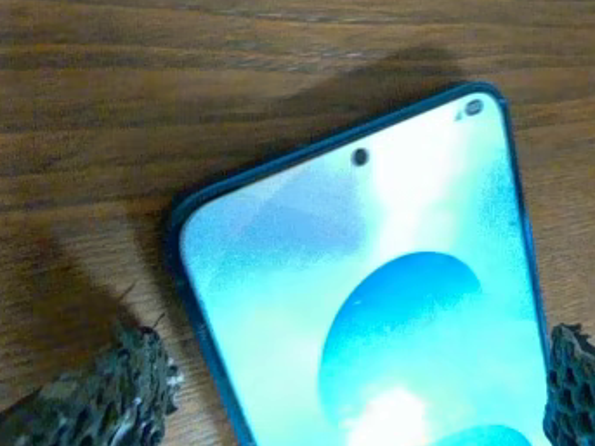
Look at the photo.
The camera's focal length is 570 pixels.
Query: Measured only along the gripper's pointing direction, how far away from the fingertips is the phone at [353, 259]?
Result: 0.016m
